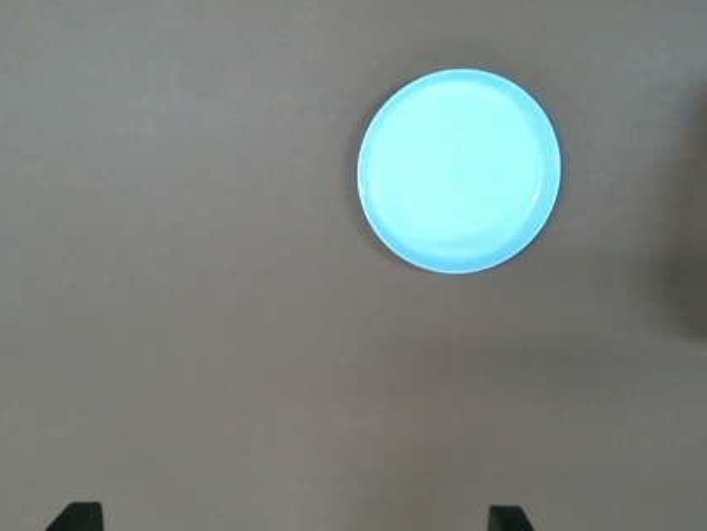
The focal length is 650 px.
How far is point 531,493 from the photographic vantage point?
0.670 m

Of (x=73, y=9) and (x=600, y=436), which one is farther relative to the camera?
(x=600, y=436)

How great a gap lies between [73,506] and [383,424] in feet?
1.768

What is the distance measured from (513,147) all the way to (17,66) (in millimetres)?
474

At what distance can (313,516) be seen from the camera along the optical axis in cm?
68.2

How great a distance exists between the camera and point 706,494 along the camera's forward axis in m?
0.664

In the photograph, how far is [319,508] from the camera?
68.0 cm

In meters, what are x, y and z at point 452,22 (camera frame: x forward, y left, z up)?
(0.600, -0.089, 0.219)

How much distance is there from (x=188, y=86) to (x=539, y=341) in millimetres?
418

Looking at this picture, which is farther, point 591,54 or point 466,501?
point 466,501

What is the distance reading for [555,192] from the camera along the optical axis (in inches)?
23.81

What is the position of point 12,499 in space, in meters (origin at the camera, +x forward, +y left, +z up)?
(0.690, 0.375, -0.258)

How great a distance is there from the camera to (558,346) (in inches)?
25.37

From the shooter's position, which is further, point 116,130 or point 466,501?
point 466,501

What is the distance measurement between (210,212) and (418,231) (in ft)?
0.664

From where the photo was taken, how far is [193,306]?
0.649 m

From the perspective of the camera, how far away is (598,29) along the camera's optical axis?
1.958ft

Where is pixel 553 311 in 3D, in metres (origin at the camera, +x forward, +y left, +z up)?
(0.639, -0.195, -0.046)

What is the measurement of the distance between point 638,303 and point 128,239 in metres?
0.503

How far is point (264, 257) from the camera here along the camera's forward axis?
0.639 m

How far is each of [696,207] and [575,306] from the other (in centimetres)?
14.3
